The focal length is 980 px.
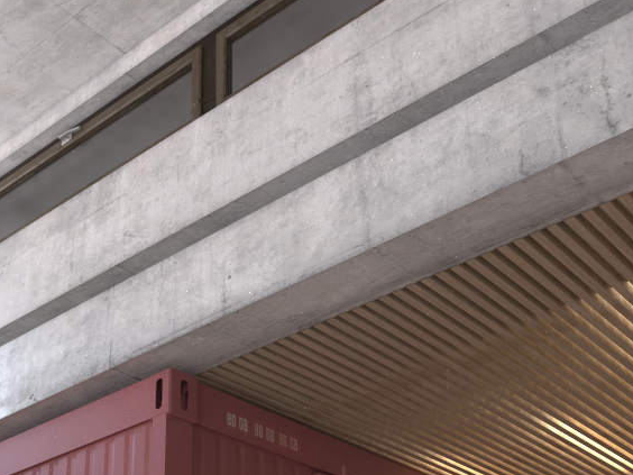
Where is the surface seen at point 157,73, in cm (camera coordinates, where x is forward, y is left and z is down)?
(552, 84, -84)

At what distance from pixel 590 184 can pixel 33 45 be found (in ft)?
10.8

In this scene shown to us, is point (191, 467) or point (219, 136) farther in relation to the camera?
point (219, 136)

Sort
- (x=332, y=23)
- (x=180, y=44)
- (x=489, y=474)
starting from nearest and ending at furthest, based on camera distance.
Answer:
(x=332, y=23), (x=180, y=44), (x=489, y=474)

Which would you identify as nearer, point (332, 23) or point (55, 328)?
point (332, 23)

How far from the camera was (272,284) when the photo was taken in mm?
4104

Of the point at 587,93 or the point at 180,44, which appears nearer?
the point at 587,93

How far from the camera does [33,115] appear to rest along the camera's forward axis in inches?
238

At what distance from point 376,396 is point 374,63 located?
1.69 meters

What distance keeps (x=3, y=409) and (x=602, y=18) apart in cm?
342

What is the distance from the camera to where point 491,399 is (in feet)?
16.7

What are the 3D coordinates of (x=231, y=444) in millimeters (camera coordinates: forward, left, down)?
(4676, 412, 986)

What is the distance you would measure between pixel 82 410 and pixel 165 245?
35.7 inches

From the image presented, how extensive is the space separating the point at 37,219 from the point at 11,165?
62 cm

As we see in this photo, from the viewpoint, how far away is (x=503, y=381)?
4.89 m

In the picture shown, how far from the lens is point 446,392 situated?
499 centimetres

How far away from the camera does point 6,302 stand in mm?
5494

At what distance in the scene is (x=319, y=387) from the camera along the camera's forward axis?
16.0ft

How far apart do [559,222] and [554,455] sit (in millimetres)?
2546

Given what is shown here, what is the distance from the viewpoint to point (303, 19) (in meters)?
4.87

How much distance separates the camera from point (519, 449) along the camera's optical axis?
5.73m

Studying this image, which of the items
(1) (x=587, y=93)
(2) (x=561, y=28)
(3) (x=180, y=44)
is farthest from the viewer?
(3) (x=180, y=44)

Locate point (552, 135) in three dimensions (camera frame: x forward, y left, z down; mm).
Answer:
(3463, -808, -342)
